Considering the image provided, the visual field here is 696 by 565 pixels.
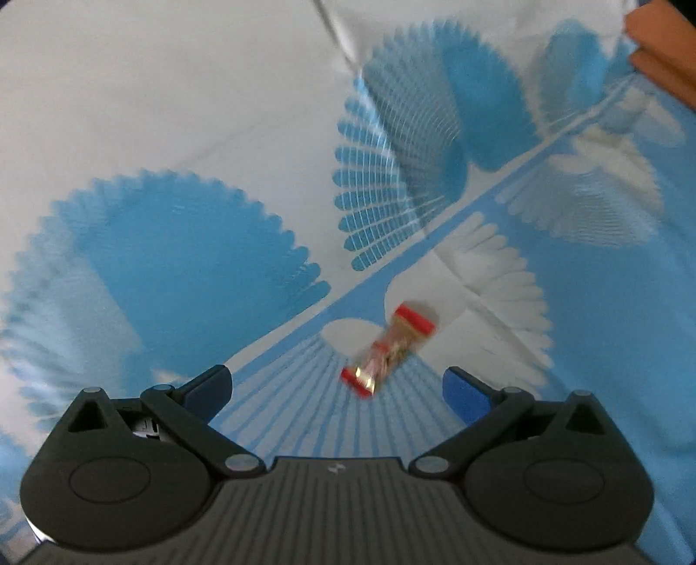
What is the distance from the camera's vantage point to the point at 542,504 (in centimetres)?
4.1

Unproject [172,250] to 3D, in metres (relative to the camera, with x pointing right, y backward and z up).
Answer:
(-0.102, -0.177, 0.024)

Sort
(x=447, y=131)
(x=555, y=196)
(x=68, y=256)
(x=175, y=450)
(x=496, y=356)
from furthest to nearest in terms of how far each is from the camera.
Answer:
(x=555, y=196) > (x=447, y=131) > (x=496, y=356) > (x=68, y=256) > (x=175, y=450)

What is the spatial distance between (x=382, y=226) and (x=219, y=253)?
11.8 cm

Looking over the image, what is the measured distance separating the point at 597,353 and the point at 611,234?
12.6cm

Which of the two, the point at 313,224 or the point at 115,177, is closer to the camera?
the point at 115,177

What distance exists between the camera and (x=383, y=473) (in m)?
0.057

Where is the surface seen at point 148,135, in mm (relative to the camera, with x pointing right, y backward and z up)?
(-109, -145, 88)

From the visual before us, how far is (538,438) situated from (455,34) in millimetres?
294

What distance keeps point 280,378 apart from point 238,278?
0.074m

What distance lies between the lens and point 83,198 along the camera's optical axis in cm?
13.9

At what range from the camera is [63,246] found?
14.2cm

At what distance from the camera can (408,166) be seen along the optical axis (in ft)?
0.747

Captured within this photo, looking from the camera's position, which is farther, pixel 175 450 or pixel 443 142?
pixel 443 142

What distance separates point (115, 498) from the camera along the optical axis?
0.131ft

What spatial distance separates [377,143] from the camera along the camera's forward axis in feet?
0.690

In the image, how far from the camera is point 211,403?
4.50 inches

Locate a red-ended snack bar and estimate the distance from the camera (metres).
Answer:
(389, 350), 0.217 metres
